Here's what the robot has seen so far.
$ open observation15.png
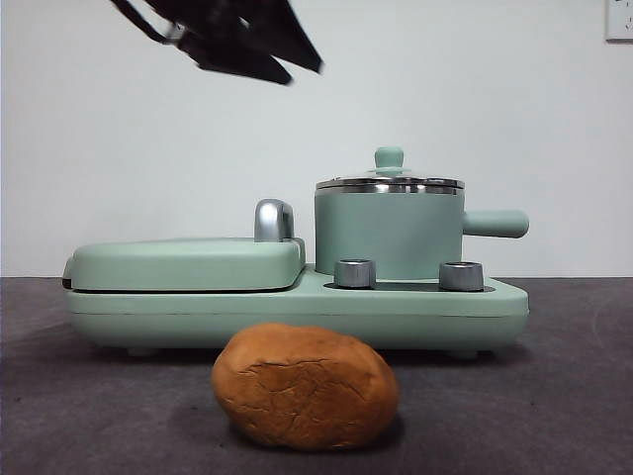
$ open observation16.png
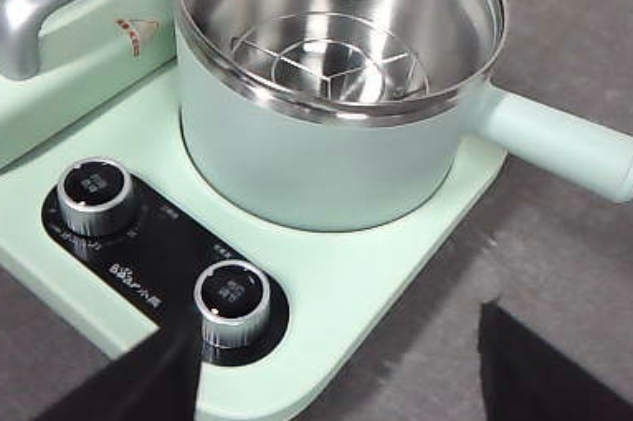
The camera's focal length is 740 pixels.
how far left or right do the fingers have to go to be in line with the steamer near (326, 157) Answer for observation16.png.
left 0.6 cm
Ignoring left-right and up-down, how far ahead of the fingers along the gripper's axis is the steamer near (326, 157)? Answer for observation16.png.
19.6 cm
